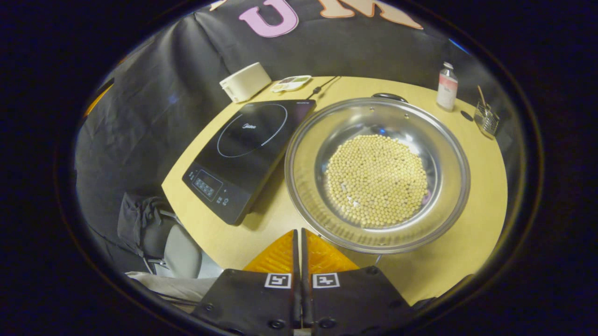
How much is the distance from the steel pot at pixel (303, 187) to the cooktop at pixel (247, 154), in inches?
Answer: 5.1 inches
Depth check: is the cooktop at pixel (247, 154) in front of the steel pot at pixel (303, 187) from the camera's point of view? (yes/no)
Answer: no
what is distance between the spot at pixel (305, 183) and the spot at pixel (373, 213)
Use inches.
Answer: 4.7 inches
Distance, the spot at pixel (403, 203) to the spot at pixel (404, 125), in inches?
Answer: 7.0 inches
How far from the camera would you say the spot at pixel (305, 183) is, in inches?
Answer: 8.8 inches
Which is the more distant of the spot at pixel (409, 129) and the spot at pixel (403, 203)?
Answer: the spot at pixel (409, 129)
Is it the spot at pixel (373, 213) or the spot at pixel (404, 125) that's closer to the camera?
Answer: the spot at pixel (373, 213)
